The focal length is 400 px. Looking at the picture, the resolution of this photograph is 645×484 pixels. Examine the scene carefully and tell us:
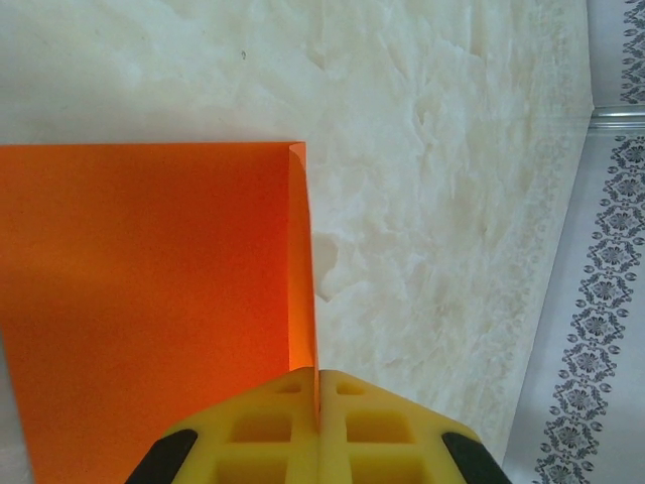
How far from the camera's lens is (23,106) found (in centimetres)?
8.2

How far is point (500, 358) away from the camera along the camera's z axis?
45.9 cm

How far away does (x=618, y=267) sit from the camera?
633 mm

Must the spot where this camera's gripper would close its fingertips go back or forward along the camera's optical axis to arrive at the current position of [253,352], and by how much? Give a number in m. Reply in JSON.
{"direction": "forward", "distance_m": 0.042}

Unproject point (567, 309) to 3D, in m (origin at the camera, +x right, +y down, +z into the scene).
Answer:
(0.420, 0.106, 0.654)

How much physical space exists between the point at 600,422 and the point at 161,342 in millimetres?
713

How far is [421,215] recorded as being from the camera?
9.17 inches

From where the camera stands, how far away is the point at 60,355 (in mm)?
94

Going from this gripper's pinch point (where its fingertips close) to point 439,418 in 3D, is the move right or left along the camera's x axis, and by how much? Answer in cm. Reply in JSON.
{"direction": "right", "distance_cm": 2.1}

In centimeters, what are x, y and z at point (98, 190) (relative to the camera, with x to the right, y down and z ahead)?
(-5.2, -1.3, 9.4)

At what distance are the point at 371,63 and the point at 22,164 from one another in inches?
5.37

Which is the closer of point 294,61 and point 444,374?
point 294,61

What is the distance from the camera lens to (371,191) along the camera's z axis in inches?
7.36

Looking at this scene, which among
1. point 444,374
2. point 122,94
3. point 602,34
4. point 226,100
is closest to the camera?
point 122,94

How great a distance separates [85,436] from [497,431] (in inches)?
21.87

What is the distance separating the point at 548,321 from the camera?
66.1cm

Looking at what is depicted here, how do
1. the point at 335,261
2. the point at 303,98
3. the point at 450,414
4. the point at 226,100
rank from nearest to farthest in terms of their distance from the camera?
the point at 226,100 < the point at 303,98 < the point at 335,261 < the point at 450,414

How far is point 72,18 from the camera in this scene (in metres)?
0.085

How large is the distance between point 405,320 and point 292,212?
0.134m

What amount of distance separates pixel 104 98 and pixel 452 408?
1.164 ft

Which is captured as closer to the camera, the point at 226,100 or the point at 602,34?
the point at 226,100

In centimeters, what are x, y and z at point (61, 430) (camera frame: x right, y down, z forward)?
(-6.3, 4.6, 9.7)

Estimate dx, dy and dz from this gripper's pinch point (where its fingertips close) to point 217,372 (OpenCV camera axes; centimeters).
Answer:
(-3.3, 0.7, 3.4)

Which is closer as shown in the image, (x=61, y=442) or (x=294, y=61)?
(x=61, y=442)

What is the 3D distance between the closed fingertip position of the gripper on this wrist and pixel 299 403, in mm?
21

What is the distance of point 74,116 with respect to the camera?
89 mm

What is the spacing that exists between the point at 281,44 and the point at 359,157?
0.199 feet
